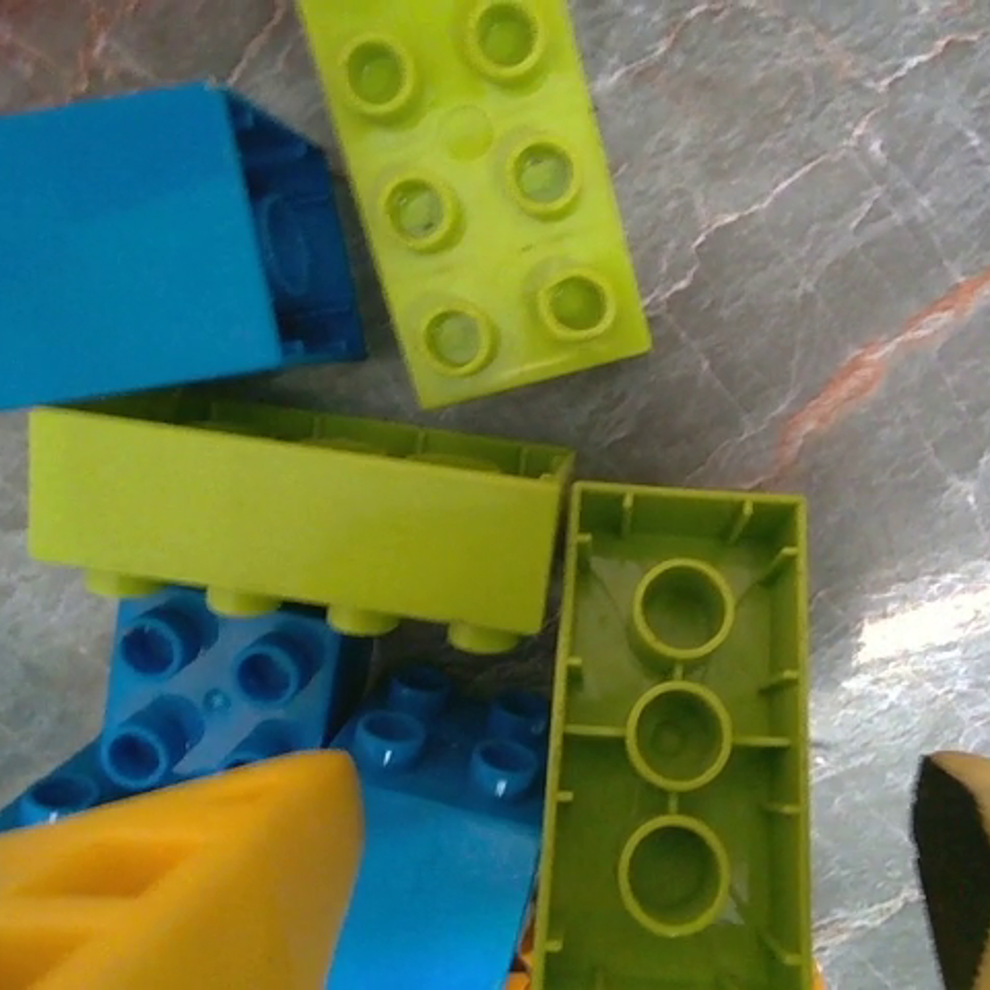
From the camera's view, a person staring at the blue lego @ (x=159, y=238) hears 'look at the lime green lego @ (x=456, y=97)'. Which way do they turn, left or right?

Right.

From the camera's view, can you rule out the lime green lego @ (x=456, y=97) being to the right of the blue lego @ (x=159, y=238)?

No.

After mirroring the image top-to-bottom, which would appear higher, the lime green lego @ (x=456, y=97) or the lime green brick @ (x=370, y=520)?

The lime green brick.

